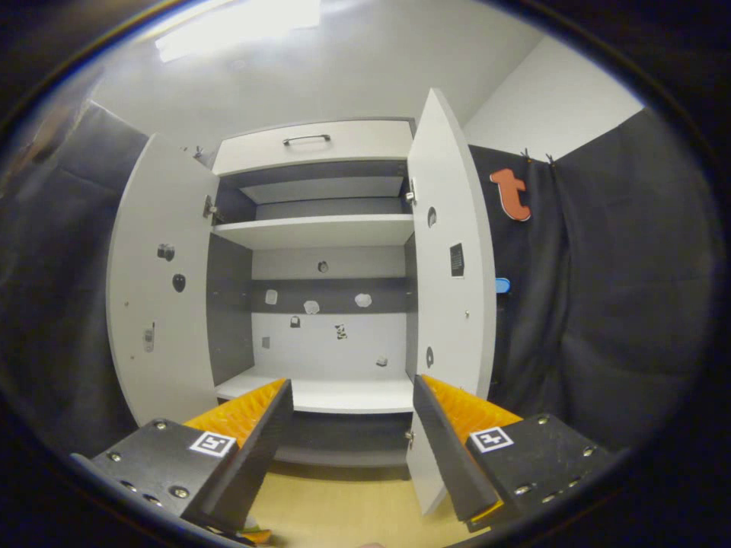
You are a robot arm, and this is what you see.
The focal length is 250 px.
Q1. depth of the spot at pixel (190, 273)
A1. 40.5 centimetres

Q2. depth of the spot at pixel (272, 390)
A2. 12.4 centimetres

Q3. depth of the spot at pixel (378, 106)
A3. 182.4 centimetres

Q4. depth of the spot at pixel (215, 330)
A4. 49.1 centimetres

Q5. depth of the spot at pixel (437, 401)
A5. 10.9 centimetres

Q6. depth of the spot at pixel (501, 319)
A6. 85.4 centimetres

